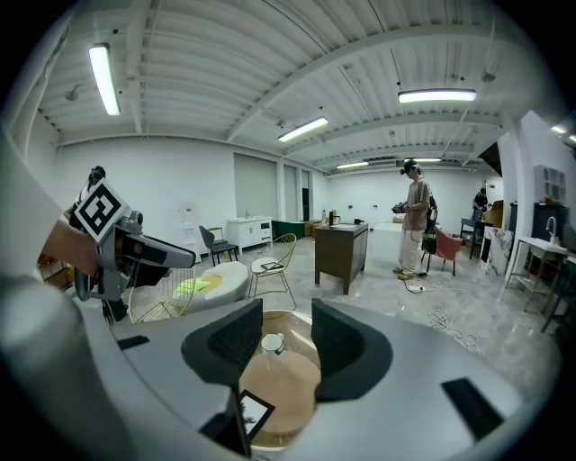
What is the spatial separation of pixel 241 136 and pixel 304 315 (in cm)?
375.5

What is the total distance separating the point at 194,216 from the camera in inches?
94.80

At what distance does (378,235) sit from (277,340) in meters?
2.71

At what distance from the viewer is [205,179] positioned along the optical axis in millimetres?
2603

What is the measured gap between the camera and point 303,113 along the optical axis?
2116 mm

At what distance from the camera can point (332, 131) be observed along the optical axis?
2.72m

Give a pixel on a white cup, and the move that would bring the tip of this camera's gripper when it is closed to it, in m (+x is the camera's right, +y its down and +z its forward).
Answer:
(270,343), offset (-0.048, 0.316, 0.281)

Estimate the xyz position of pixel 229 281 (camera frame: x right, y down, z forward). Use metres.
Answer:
(-0.555, 0.457, 1.238)

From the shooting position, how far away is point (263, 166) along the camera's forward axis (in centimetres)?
379.3

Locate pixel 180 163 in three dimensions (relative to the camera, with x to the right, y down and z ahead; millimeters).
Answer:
(-2172, -1461, 2171)

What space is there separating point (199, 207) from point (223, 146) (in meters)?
1.62

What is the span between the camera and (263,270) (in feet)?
3.80

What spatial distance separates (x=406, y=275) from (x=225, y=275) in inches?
93.62

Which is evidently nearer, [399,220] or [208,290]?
[208,290]

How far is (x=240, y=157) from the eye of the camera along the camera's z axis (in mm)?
3238

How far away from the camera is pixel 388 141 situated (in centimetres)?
285.2

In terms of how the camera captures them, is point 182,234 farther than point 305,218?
No

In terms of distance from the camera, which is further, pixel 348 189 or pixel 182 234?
pixel 348 189
